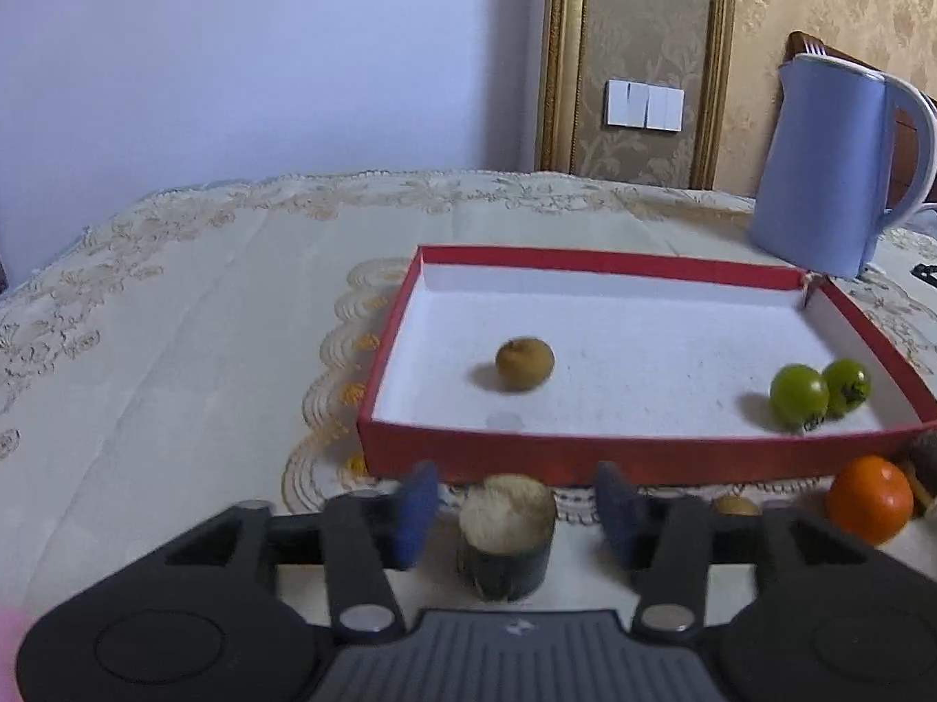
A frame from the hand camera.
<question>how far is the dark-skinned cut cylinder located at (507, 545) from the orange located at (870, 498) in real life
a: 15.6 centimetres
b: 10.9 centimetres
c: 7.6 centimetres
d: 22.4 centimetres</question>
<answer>a</answer>
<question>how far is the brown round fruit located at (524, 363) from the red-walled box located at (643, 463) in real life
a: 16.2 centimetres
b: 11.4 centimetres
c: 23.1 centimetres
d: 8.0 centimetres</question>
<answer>d</answer>
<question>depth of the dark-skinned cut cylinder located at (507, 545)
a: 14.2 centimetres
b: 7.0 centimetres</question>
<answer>a</answer>
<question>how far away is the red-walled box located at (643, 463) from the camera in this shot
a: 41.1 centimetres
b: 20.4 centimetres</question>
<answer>b</answer>
